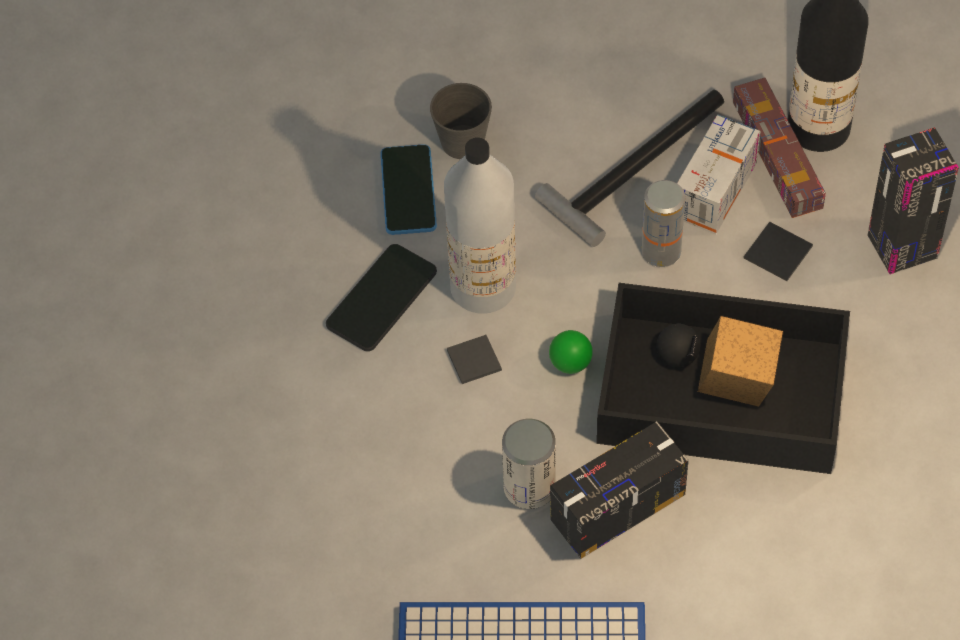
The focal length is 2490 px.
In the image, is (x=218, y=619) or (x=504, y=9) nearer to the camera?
(x=218, y=619)

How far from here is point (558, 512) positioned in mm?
3081

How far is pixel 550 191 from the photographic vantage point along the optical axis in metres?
3.368

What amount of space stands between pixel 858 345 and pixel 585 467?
0.438 metres

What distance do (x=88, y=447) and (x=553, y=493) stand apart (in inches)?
24.15

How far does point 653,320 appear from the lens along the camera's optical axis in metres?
3.278

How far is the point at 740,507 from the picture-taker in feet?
10.275

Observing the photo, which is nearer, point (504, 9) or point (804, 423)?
point (804, 423)

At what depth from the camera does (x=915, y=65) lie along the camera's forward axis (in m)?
3.500

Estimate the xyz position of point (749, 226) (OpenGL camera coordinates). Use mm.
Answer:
(364, 126, -3361)

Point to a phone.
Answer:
[408, 189]

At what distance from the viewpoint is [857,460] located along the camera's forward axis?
124.56 inches

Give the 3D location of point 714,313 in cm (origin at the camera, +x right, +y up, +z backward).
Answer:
(30.5, 0.8, -324.0)

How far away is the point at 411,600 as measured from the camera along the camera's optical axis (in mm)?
3074

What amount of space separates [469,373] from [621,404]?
20.2 centimetres

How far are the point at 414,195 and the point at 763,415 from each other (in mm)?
573

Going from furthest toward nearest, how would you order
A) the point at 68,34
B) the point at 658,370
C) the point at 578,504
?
the point at 68,34 → the point at 658,370 → the point at 578,504

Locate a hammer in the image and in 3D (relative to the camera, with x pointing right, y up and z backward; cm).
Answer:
(623, 172), at (19.5, 20.1, -338.4)

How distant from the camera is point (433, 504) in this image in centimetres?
314.5
